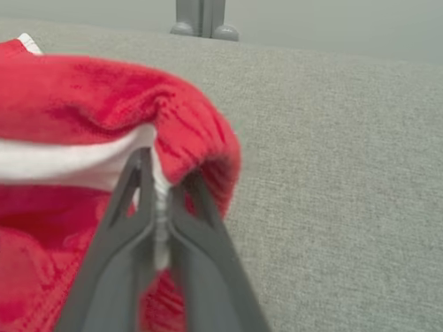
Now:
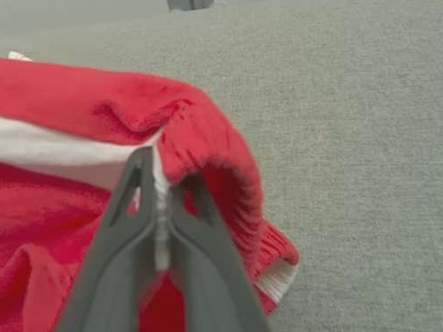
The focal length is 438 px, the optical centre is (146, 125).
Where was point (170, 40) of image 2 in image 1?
[171, 71]
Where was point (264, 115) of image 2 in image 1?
[260, 197]
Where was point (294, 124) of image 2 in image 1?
[291, 218]
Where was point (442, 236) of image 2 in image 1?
out of view
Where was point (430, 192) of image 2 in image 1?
out of view
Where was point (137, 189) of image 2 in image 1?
on the gripper
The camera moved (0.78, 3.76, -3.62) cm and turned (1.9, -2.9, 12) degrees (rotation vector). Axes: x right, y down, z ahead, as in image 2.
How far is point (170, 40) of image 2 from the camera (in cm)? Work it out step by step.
Same point in image 1: (171, 71)
Lens distortion: small
With the camera's turn undone = (171, 71) rotated by (-1.9, 2.9, -12) degrees = (183, 79)
Parallax in y = 79 − 40 = 39 px
Pixels from centre = 79 − 125 = -46 px
Depth = (focal length × move down − pixels from centre × move ahead) / parallax = (438 × 3.76 − (-46) × (-3.62)) / 39 = (1646.88 − 166.52) / 39 = 1480.36 / 39 = 38.0 cm
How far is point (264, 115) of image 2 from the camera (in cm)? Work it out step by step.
Same point in image 1: (260, 197)
Lens distortion: small
With the camera's turn undone = (260, 197) rotated by (-1.9, 2.9, -12) degrees = (299, 185)
Parallax in y = 185 − 115 = 70 px
Pixels from centre = 185 − 125 = 60 px
Depth = (focal length × move down − pixels from centre × move ahead) / parallax = (438 × 3.76 − 60 × (-3.62)) / 70 = (1646.88 − (-217.2)) / 70 = 1864.08 / 70 = 26.6 cm
